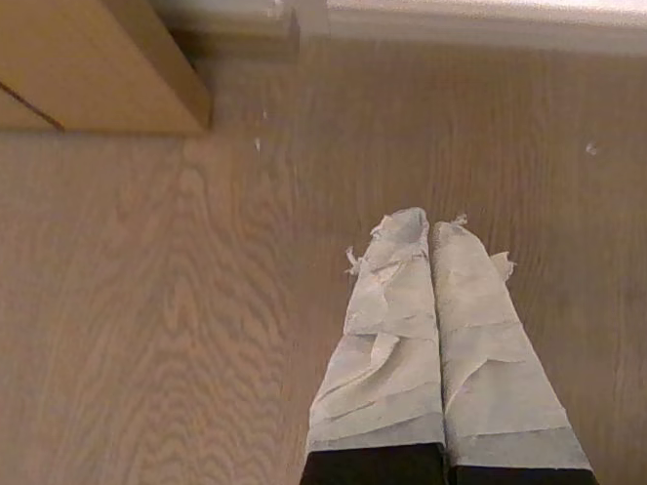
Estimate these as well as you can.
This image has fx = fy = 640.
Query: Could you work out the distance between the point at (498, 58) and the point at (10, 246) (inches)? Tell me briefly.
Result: Looks like 21.9 inches.
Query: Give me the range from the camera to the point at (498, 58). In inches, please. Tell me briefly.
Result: Estimated at 26.5 inches.
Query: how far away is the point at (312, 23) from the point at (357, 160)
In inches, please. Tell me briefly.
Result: About 6.0 inches, straight-line.
